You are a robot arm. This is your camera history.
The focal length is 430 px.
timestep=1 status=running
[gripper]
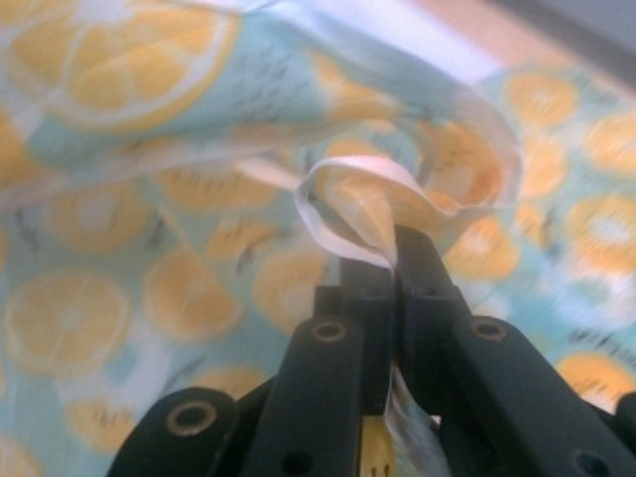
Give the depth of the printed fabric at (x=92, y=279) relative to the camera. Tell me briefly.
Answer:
20.8 cm, roughly.
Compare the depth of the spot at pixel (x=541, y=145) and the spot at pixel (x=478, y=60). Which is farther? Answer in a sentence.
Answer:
The spot at pixel (x=478, y=60) is further.
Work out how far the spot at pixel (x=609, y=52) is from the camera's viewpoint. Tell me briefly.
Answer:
Maybe 139.3 cm.
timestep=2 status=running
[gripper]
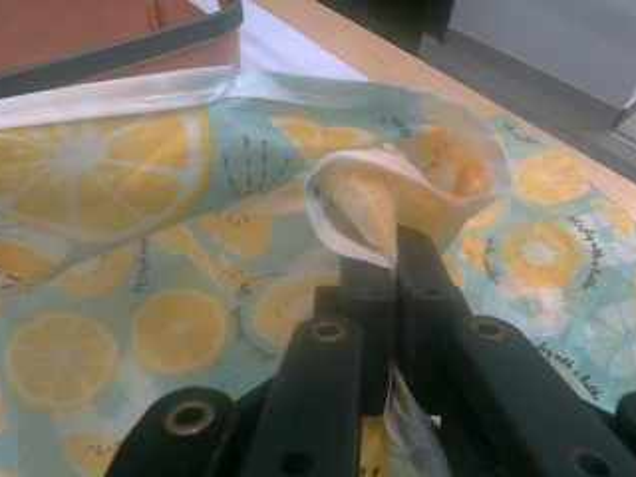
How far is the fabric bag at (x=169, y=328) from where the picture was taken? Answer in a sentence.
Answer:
I'd estimate 22.0 cm.
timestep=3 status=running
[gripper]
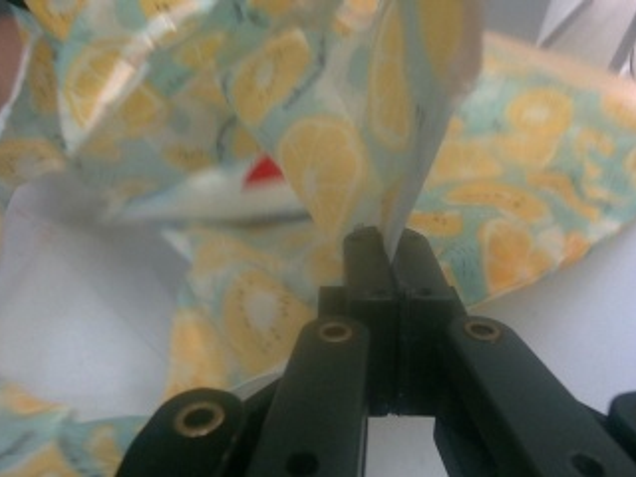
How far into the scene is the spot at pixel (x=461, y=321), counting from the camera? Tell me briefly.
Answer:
Estimated at 7.3 cm.
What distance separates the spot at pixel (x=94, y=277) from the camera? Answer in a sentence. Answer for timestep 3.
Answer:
The spot at pixel (x=94, y=277) sits about 26.6 cm away.
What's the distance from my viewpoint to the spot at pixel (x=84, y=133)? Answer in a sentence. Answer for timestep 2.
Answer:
It's 11.4 cm away.
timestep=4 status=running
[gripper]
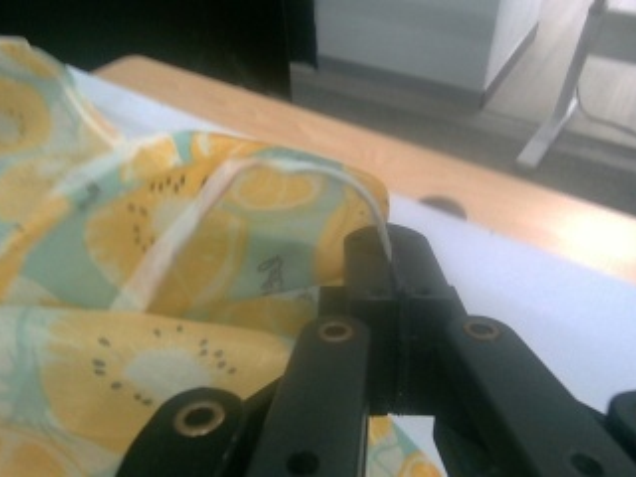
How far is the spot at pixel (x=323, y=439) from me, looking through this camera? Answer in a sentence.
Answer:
That's 5.1 cm.
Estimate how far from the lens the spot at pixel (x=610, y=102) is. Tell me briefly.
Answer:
159.6 cm, roughly.
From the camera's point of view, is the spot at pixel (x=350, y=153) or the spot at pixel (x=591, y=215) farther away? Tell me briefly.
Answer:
The spot at pixel (x=350, y=153), I'd say.
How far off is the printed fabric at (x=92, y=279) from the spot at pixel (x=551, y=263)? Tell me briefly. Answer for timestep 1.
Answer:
Just about 23.5 cm.
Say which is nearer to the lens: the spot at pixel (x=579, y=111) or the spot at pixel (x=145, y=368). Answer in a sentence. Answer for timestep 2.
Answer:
It's the spot at pixel (x=145, y=368).
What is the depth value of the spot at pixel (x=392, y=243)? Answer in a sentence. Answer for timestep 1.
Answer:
The depth is 9.6 cm.
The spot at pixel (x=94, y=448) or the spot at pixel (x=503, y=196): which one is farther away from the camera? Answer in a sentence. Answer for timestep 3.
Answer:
The more distant is the spot at pixel (x=503, y=196).
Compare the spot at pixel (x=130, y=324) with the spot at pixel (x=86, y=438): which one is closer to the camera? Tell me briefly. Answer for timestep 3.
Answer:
The spot at pixel (x=86, y=438), it seems.
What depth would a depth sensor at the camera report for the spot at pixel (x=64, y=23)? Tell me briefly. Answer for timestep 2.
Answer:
Depth: 41.2 cm.
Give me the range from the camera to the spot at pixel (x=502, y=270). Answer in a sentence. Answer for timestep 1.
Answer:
The camera is 22.6 cm from the spot at pixel (x=502, y=270).
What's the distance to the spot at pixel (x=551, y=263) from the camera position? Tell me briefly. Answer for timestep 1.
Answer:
Approximately 23.0 cm.
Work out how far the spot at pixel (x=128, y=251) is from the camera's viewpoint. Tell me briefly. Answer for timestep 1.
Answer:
Approximately 21.2 cm.
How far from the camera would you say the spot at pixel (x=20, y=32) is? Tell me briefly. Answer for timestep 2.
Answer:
Looks like 40.0 cm.
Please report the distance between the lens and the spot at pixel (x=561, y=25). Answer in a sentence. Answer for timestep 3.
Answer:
The depth is 170.9 cm.
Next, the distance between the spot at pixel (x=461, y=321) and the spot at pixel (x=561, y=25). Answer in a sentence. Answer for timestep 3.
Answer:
I'd say 210.6 cm.
